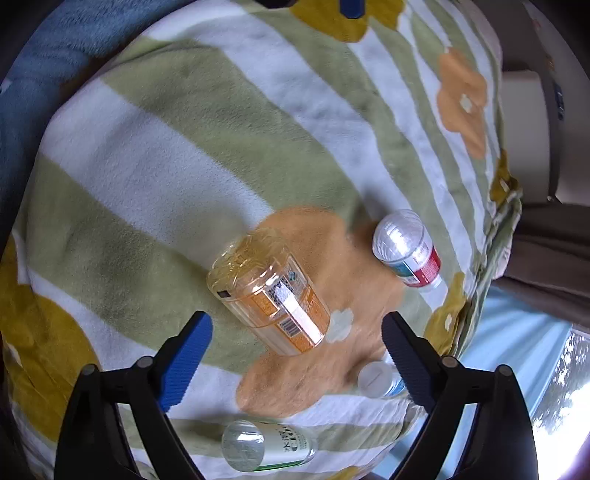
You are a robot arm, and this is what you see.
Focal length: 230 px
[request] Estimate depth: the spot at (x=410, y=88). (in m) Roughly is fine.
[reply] The camera is 0.22 m from the spot at (x=410, y=88).
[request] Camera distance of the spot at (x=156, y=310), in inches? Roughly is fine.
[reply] It's roughly 5 in from the lens.
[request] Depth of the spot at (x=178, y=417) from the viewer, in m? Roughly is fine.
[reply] 0.13 m or so.
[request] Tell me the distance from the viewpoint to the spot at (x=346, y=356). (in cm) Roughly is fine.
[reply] 23 cm or so.
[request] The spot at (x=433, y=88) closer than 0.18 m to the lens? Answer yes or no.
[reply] no
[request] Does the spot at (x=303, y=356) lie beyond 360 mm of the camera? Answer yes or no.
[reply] no
